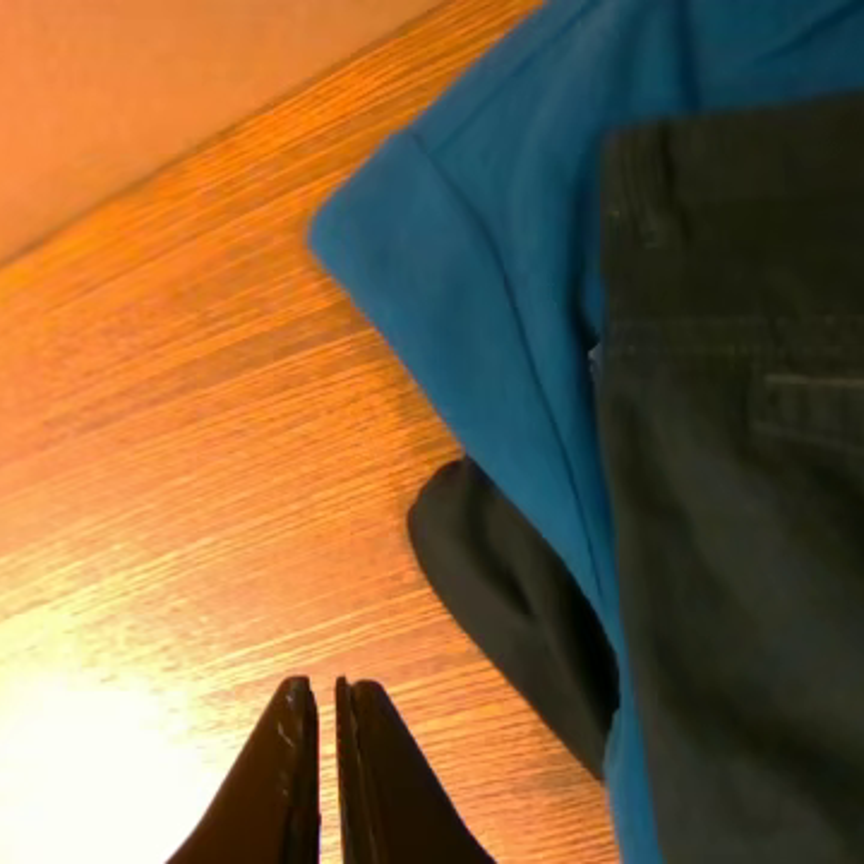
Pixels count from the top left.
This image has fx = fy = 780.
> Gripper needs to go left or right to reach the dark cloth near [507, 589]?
right
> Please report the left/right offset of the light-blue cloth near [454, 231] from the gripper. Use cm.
4 centimetres right
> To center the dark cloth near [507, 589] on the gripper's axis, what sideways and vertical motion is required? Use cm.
5 centimetres right / 7 centimetres down
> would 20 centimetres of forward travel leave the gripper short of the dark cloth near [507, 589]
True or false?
false
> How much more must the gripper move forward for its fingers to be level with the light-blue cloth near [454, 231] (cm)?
about 19 centimetres
